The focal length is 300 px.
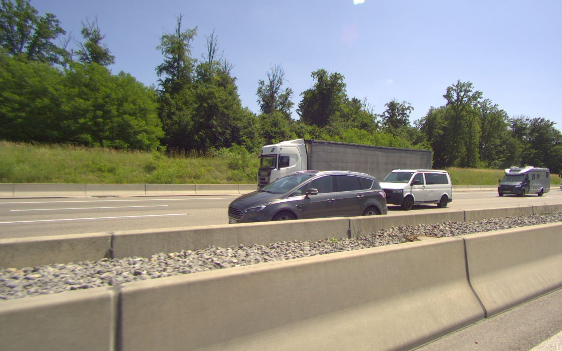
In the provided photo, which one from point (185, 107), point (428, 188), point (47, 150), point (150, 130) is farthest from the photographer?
point (185, 107)

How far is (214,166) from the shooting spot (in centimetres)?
3013

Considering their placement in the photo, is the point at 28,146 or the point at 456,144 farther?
the point at 456,144

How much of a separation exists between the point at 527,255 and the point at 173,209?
1145 cm

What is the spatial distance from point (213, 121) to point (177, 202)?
98.0ft

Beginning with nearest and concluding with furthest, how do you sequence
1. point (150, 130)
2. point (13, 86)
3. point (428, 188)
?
point (428, 188)
point (13, 86)
point (150, 130)

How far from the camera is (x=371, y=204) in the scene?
8489mm

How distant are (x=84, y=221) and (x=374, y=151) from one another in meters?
19.9

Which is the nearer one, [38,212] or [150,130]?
[38,212]

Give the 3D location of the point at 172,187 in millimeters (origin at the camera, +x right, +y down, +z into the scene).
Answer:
(-7982, 875, 22302)

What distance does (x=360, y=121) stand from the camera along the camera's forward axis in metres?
63.1

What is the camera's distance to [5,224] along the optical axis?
8.22 metres

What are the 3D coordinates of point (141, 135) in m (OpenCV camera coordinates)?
(-16.05, -4.39, 35.03)

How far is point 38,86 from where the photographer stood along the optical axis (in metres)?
30.9

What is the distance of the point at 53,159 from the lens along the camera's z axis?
77.6ft

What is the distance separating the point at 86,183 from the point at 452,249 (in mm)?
21756

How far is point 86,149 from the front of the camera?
2913 cm

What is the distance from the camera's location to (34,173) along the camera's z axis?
2136cm

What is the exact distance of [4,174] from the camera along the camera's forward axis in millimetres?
20546

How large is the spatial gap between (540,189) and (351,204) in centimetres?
3503

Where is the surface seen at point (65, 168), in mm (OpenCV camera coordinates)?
(-16193, -539, 22925)

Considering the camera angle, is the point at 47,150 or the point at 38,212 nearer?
the point at 38,212

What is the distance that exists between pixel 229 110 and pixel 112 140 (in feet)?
56.2
